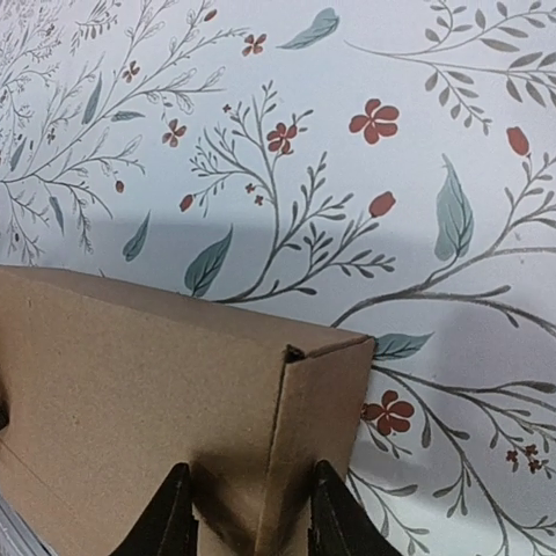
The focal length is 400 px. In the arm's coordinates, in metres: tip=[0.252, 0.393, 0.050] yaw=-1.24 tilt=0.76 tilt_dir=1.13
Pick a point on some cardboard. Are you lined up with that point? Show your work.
Cardboard: at (122, 381)
Going straight down, the gripper lands at: (250, 479)
Error right in the picture ~ -0.037 m
Error up in the picture ~ 0.023 m
Picture right, in the arm's axes = (cos(yaw), sin(yaw)) = (cos(-1.24), sin(-1.24)) = (0.325, -0.946)
Picture up, in the arm's axes = (-sin(yaw), cos(yaw)) = (0.946, 0.325)
Move = error right * picture right + error up * picture up = -0.037 * (0.325, -0.946) + 0.023 * (0.946, 0.325) = (0.010, 0.042) m
Target = tip + move = (0.252, 0.393) + (0.010, 0.042) = (0.262, 0.435) m
Length of the move = sqrt(0.010**2 + 0.042**2) = 0.043 m
Lined up (within 0.02 m)? 0.043 >= 0.02, so no
